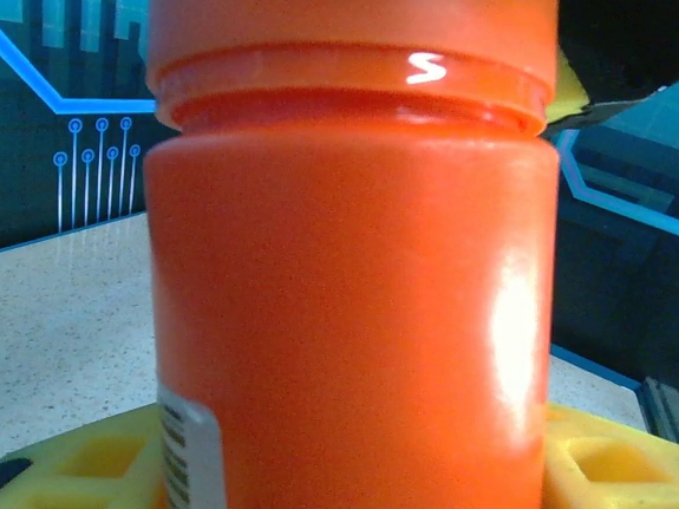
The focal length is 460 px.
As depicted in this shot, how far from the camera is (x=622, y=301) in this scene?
0.608 metres

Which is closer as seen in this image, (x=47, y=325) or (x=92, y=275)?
(x=47, y=325)

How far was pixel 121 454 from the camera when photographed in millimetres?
68

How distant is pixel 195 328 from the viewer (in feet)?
0.162

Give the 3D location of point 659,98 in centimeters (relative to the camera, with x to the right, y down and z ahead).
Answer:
(38.1, -18.6, 52.9)

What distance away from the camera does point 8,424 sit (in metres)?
0.324

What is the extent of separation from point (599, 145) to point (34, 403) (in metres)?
0.650

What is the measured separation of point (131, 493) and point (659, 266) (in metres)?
0.681

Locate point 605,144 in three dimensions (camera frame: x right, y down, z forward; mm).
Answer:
(336, -139, 567)

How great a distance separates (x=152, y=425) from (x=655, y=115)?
64.9 cm

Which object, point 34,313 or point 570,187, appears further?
point 570,187

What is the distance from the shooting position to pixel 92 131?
0.573 metres

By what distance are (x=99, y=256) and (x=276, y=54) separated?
57.0 centimetres

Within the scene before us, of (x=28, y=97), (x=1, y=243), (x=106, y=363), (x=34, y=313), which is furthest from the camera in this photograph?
(x=1, y=243)

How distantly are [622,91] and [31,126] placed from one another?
0.581 m

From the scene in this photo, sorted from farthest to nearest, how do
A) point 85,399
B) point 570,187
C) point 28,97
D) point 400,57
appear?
point 570,187, point 28,97, point 85,399, point 400,57

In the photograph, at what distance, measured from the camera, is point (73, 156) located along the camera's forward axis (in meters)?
0.563

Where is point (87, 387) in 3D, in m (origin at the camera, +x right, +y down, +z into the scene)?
(-0.200, 0.106, 0.370)

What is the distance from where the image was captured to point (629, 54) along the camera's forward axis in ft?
0.292

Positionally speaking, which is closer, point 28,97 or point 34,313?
point 34,313

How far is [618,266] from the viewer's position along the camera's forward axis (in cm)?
59.8

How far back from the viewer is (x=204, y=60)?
47mm
